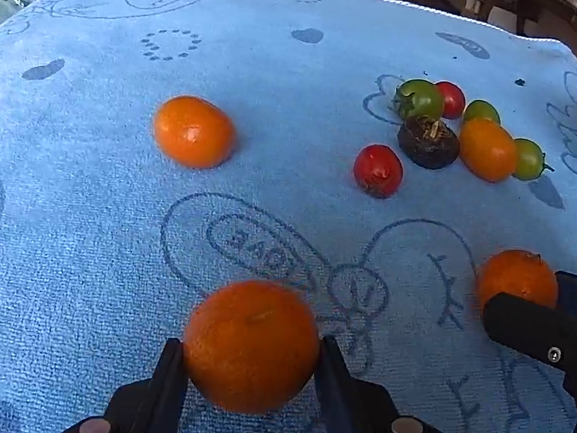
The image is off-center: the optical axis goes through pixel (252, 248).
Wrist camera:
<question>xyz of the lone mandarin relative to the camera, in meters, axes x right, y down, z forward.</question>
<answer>(-0.027, -0.052, 0.193)</answer>
